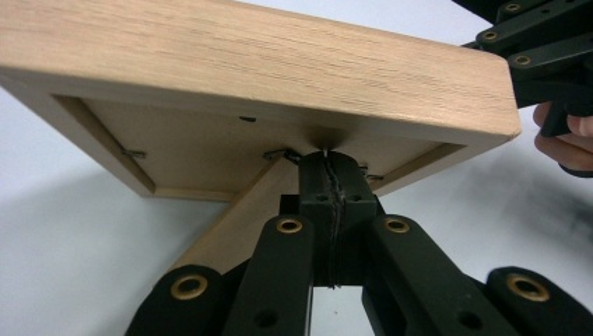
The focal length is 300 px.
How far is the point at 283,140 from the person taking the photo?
0.094 metres

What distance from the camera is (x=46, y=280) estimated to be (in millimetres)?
134

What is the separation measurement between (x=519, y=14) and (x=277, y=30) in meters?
0.125

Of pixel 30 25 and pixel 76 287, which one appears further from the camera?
pixel 76 287

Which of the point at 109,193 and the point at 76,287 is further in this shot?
the point at 109,193

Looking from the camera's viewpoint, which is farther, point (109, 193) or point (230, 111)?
point (109, 193)

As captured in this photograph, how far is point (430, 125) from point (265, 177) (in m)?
0.054

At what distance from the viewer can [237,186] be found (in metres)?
0.161

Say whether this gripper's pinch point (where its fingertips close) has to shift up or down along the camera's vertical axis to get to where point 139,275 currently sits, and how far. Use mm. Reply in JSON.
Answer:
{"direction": "down", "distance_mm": 43}

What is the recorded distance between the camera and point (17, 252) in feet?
0.453

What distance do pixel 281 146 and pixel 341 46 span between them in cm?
3.8

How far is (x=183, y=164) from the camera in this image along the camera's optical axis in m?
0.129

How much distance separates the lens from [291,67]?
2.60 inches

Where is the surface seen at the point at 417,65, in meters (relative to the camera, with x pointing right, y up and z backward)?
(0.030, 0.025, -0.075)

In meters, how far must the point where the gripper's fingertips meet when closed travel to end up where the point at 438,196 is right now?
0.136

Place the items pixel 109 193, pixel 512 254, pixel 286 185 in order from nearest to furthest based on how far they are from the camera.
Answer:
pixel 286 185 → pixel 109 193 → pixel 512 254

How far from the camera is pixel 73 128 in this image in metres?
0.081

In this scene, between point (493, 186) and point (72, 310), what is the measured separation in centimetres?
27.3

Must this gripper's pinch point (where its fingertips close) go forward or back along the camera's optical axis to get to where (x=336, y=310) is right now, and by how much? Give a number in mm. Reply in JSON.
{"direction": "forward", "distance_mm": 41}

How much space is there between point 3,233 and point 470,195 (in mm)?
277

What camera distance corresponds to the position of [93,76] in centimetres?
6.2

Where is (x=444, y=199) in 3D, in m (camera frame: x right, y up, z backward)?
(0.104, -0.022, -0.214)

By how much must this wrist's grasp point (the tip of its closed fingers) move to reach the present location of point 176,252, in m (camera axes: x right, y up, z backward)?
(-0.070, -0.035, -0.040)

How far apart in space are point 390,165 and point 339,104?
0.174 feet

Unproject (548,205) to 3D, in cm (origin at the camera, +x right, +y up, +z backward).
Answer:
(19.7, -2.9, -23.5)

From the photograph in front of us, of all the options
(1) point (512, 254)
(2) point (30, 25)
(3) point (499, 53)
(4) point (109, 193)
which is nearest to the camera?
(2) point (30, 25)

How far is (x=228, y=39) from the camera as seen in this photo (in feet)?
0.211
